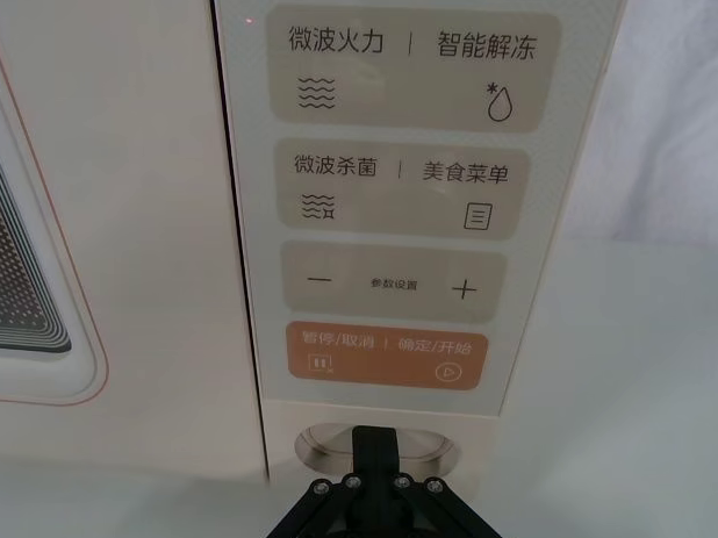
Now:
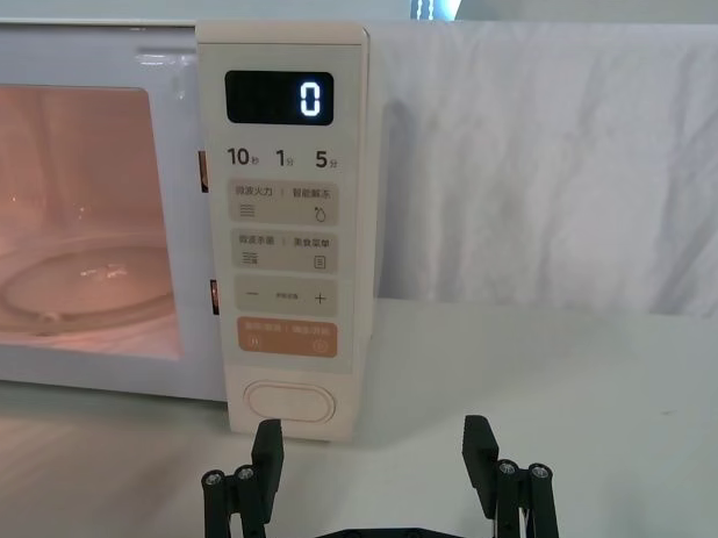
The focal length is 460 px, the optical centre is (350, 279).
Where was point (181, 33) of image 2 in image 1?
out of view
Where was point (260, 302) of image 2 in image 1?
[336, 296]
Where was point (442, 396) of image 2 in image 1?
[570, 395]
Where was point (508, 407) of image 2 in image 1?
[671, 412]
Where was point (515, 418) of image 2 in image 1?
[689, 433]
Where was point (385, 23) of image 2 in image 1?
out of view
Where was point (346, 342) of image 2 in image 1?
[501, 366]
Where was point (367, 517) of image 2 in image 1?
out of view
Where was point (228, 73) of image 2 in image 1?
out of view
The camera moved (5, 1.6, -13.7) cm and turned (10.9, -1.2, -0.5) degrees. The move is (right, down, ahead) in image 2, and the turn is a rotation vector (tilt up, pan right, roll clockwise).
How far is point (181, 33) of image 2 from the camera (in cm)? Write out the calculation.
Same point in image 1: out of view, so can't triangulate
Estimated depth ≈ 21.5 cm
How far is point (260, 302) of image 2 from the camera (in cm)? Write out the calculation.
Same point in image 1: (336, 296)
Lens distortion: small
Corrected for the turn = (336, 296) rotated by (-10.9, 1.2, 0.5) degrees = (345, 385)
Parallax in x = 345 − 260 = 85 px
Pixels from centre = 345 − 350 = -5 px
Depth = (focal length × move right − pixels from centre × move ahead) / parallax = (460 × 5 − (-5) × (-13.7)) / 85 = (2300 − 68.5) / 85 = 2231.5 / 85 = 26.3 cm
